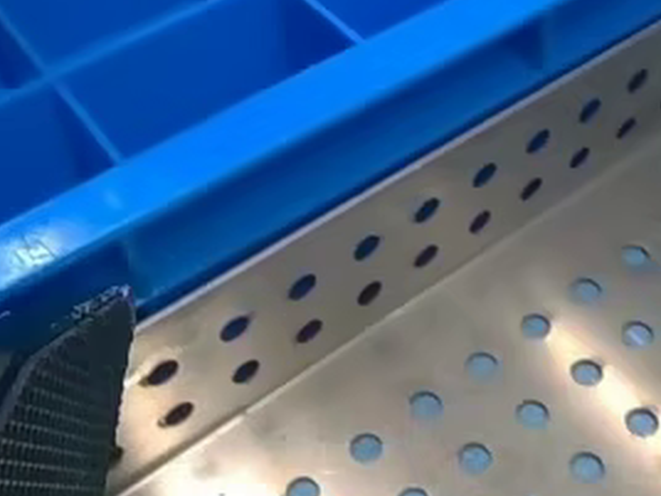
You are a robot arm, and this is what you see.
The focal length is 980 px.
the spot at pixel (x=292, y=425) farther than the spot at pixel (x=164, y=173) by:
4 centimeters
estimated 3D distance, the spot at pixel (x=398, y=280) to the spot at pixel (x=164, y=173):
6 centimeters
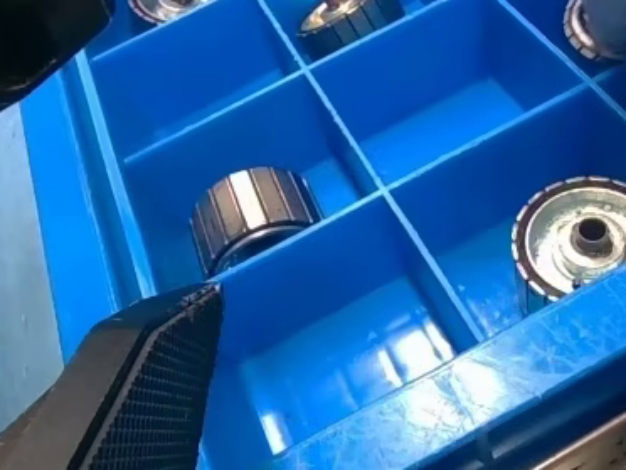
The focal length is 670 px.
the spot at pixel (x=544, y=184) farther than the spot at pixel (x=468, y=373) by:
6 centimeters
estimated 3D distance, the spot at pixel (x=280, y=105) to the spot at pixel (x=315, y=334):
6 centimeters
